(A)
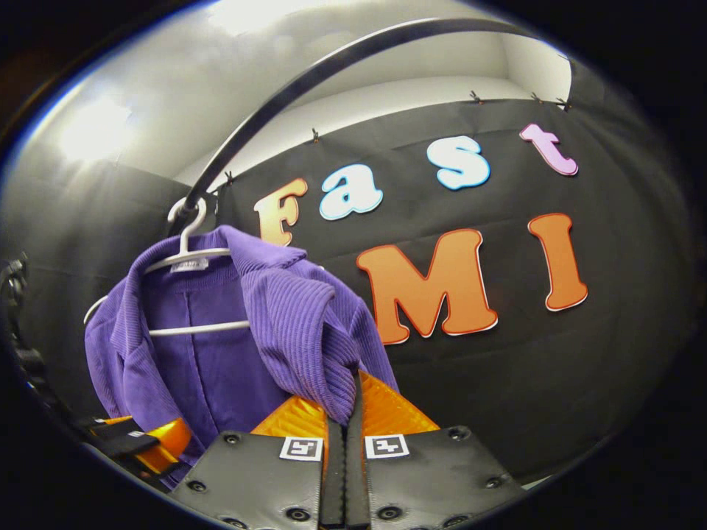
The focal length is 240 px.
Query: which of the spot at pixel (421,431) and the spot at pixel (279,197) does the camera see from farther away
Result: spot at pixel (279,197)
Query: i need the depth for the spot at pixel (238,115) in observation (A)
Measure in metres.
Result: 1.686
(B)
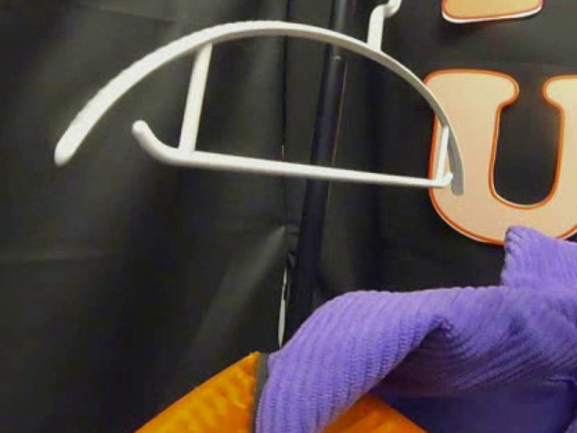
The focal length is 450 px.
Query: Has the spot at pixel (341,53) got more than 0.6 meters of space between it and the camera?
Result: nope
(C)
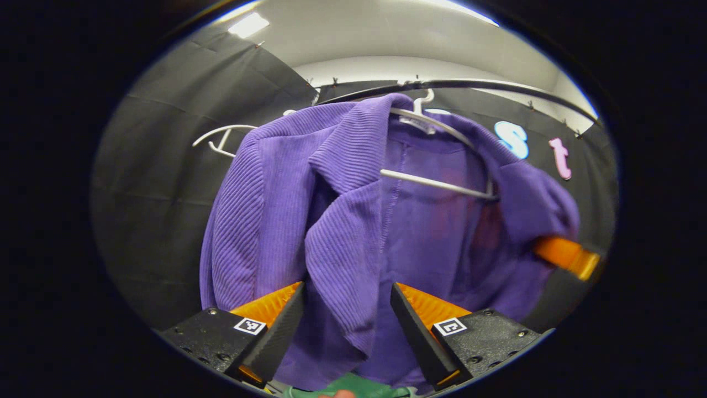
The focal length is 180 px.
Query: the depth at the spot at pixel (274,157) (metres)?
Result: 0.164
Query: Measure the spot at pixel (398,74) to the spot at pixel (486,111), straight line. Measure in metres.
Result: 0.580
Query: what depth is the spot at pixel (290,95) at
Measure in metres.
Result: 0.807
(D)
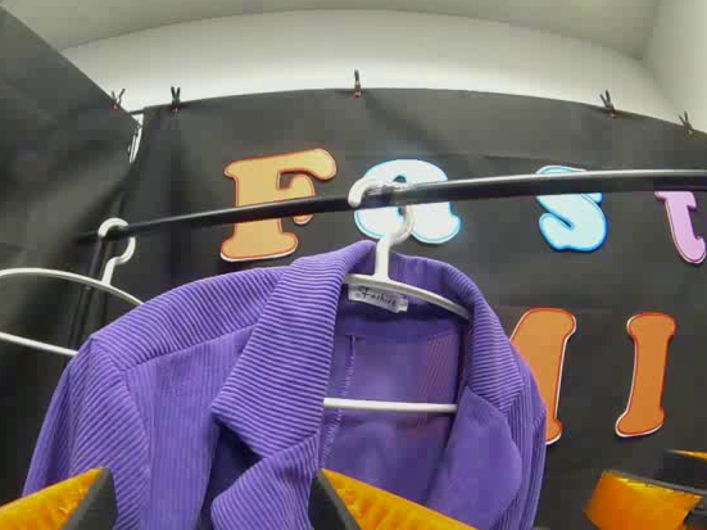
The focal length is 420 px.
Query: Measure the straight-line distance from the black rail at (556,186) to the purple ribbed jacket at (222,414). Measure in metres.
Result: 0.290
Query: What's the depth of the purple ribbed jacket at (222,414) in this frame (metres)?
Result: 0.216
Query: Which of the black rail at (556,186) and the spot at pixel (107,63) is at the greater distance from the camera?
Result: spot at pixel (107,63)
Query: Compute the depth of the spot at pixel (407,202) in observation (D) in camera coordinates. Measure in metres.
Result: 0.316
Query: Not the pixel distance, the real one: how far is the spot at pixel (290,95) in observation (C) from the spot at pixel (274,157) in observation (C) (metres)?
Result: 0.958
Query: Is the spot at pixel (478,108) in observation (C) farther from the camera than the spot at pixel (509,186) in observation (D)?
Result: yep
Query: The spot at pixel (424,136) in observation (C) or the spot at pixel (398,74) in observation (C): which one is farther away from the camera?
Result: spot at pixel (398,74) in observation (C)
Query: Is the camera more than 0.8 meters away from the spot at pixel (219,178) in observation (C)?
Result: nope
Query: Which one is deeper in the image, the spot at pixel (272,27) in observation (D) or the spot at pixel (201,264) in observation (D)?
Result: spot at pixel (272,27) in observation (D)
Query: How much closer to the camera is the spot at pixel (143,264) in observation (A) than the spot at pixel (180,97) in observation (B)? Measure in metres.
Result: 0.386
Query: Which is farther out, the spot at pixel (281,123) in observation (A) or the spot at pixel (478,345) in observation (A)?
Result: spot at pixel (281,123) in observation (A)
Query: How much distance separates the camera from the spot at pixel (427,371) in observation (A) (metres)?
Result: 0.651
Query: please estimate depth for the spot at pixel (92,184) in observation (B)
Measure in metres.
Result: 0.512
